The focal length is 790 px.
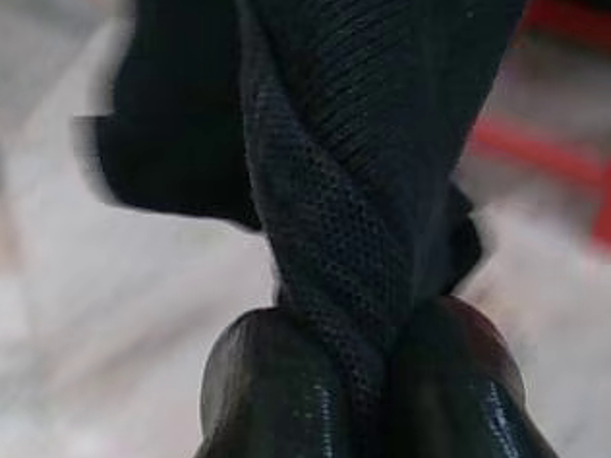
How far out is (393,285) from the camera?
0.081 metres

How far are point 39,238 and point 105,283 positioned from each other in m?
0.114

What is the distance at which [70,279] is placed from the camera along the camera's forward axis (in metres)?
0.963

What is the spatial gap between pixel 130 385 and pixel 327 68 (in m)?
0.848

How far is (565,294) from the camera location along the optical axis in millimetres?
1014

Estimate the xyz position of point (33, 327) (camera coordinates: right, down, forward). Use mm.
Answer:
(-326, 119, 923)

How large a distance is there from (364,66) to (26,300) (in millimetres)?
933

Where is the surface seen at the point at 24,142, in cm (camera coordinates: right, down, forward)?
(-39.5, -12.0, 110.2)

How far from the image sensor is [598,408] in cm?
91.6

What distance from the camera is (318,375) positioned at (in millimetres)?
73

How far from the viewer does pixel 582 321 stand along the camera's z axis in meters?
0.988

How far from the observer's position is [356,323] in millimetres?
80

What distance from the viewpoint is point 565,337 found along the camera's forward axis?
38.23 inches

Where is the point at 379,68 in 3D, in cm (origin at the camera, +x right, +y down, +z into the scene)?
(0.8, -1.7, 8.5)

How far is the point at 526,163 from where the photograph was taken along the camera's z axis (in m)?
1.020
